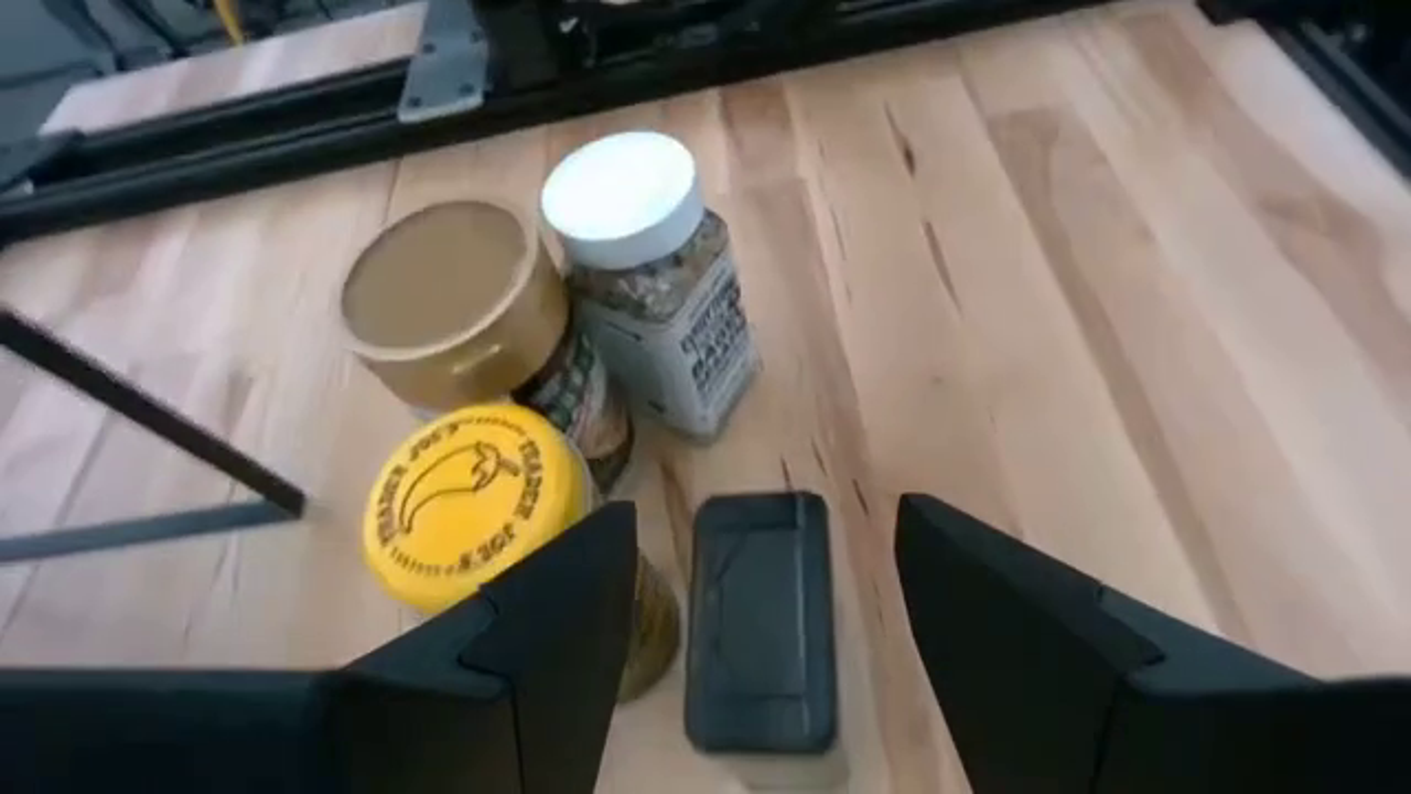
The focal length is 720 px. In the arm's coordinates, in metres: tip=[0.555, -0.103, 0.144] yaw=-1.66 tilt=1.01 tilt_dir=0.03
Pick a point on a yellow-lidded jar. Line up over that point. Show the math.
Yellow-lidded jar: at (477, 508)
Spot straight below the gripper: (804, 640)
Offset right in the image ≈ -0.064 m
Offset up in the image ≈ 0.022 m
Image right, in the arm's axes = (cos(yaw), sin(yaw)) = (cos(-1.66), sin(-1.66)) = (-0.089, -0.996)
Image up, in the arm's axes = (-sin(yaw), cos(yaw)) = (0.996, -0.089)
Move = offset right * image right + offset up * image up = -0.064 * (-0.089, -0.996) + 0.022 * (0.996, -0.089) = (0.028, 0.062) m
New position = tip + move = (0.555, -0.103) + (0.028, 0.062) = (0.583, -0.041) m
Distance to move = sqrt(0.028^2 + 0.062^2) = 0.068 m
Lined up before moving (within 0.02 m)? 0.068 >= 0.02, so no
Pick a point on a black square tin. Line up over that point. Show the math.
Black square tin: at (759, 629)
Spot straight below the gripper: (804, 640)
Offset right in the image ≈ -0.010 m
Offset up in the image ≈ 0.003 m
Image right, in the arm's axes = (cos(yaw), sin(yaw)) = (cos(-1.66), sin(-1.66)) = (-0.089, -0.996)
Image up, in the arm's axes = (-sin(yaw), cos(yaw)) = (0.996, -0.089)
Move = offset right * image right + offset up * image up = -0.010 * (-0.089, -0.996) + 0.003 * (0.996, -0.089) = (0.004, 0.010) m
New position = tip + move = (0.555, -0.103) + (0.004, 0.010) = (0.559, -0.093) m
Distance to move = sqrt(0.004^2 + 0.010^2) = 0.011 m
Lined up before moving (within 0.02 m)? 0.011 < 0.02, so yes
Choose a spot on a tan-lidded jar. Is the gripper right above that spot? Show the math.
Tan-lidded jar: at (453, 298)
Spot straight below the gripper: (804, 640)
Offset right in the image ≈ -0.083 m
Offset up in the image ≈ 0.084 m
Image right, in the arm's axes = (cos(yaw), sin(yaw)) = (cos(-1.66), sin(-1.66)) = (-0.089, -0.996)
Image up, in the arm's axes = (-sin(yaw), cos(yaw)) = (0.996, -0.089)
Move = offset right * image right + offset up * image up = -0.083 * (-0.089, -0.996) + 0.084 * (0.996, -0.089) = (0.091, 0.075) m
New position = tip + move = (0.555, -0.103) + (0.091, 0.075) = (0.646, -0.028) m
Distance to move = sqrt(0.091^2 + 0.075^2) = 0.118 m
Lined up (within 0.02 m)? 0.118 >= 0.02, so no
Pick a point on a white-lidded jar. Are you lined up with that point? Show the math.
White-lidded jar: at (642, 252)
Spot straight below the gripper: (804, 640)
Offset right in the image ≈ -0.035 m
Offset up in the image ≈ 0.100 m
Image right, in the arm's axes = (cos(yaw), sin(yaw)) = (cos(-1.66), sin(-1.66)) = (-0.089, -0.996)
Image up, in the arm's axes = (-sin(yaw), cos(yaw)) = (0.996, -0.089)
Move = offset right * image right + offset up * image up = -0.035 * (-0.089, -0.996) + 0.100 * (0.996, -0.089) = (0.103, 0.026) m
New position = tip + move = (0.555, -0.103) + (0.103, 0.026) = (0.658, -0.077) m
Distance to move = sqrt(0.103^2 + 0.026^2) = 0.106 m
Lined up (within 0.02 m)? 0.106 >= 0.02, so no
